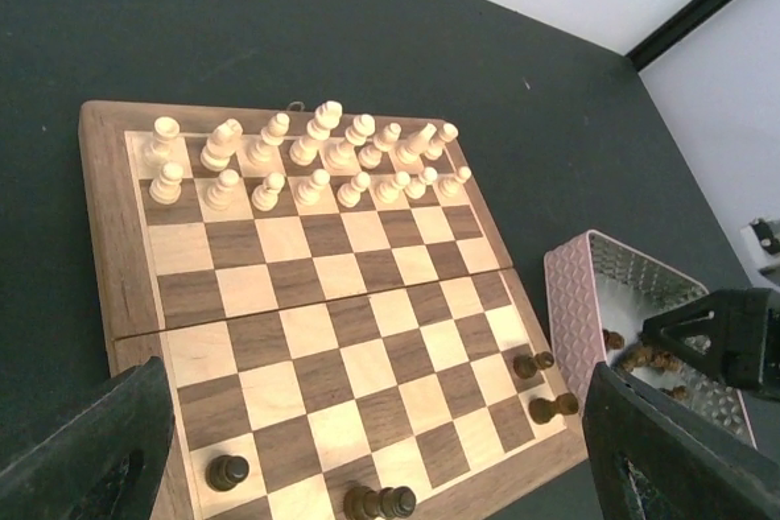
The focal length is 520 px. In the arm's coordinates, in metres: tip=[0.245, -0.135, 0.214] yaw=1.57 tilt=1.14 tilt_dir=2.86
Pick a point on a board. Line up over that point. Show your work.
Board: pixel (289, 333)
Going straight down, the gripper lands at: (172, 497)
Gap right in the picture ≈ 0.045 m
Gap up in the picture ≈ 0.085 m
Picture right, in the arm's axes = (cos(yaw), sin(yaw)) = (cos(1.57), sin(1.57)) = (0.001, 1.000)
Picture up, in the arm's axes = (-sin(yaw), cos(yaw)) = (-1.000, 0.001)
Move = gap right * picture right + gap up * picture up = 0.045 * (0.001, 1.000) + 0.085 * (-1.000, 0.001) = (-0.085, 0.045) m
Goal = tip + move = (0.245, -0.135) + (-0.085, 0.045) = (0.160, -0.090) m
Length of the move = sqrt((-0.085)^2 + 0.045^2) = 0.096 m
Lined up to begin with (within 0.02 m)? 0.096 >= 0.02, so no
